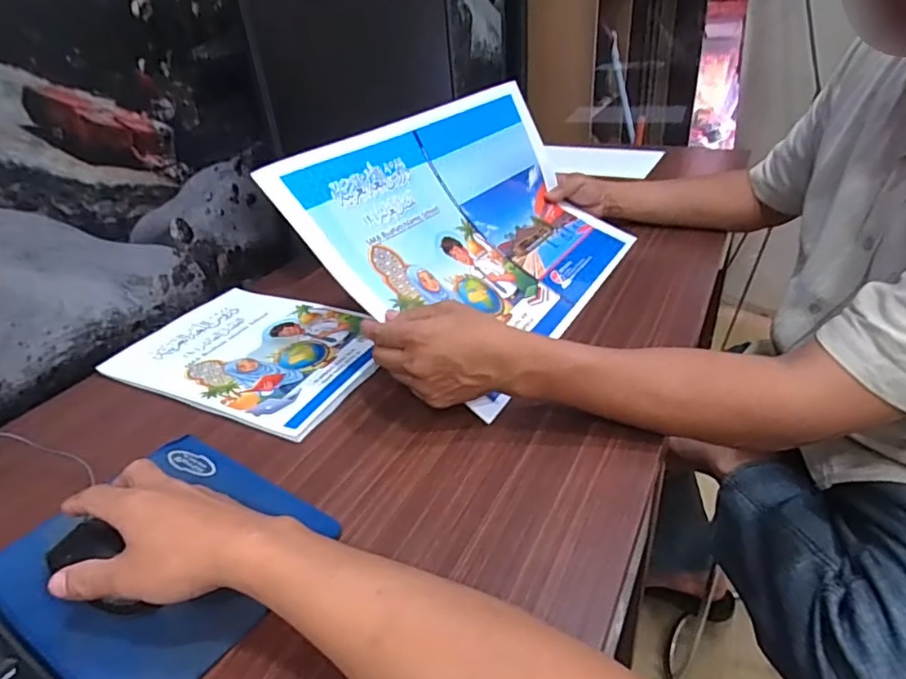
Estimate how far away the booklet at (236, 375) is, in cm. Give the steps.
Endpoints: (97, 370), (375, 364)
Physical span ~ 31.9 cm
Span in pixels = sqrt((375 - 97)**2 + (370 - 364)**2) = 278 px
Focal length ~ 550 px
Distance = focal length * physical span / span in pixels = 550 * 31.9 / 278 = 63.1 cm
